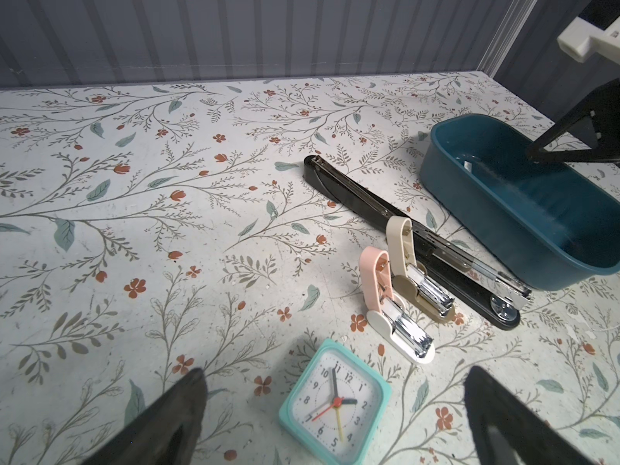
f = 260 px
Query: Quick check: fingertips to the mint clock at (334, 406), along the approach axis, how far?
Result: 0.050m
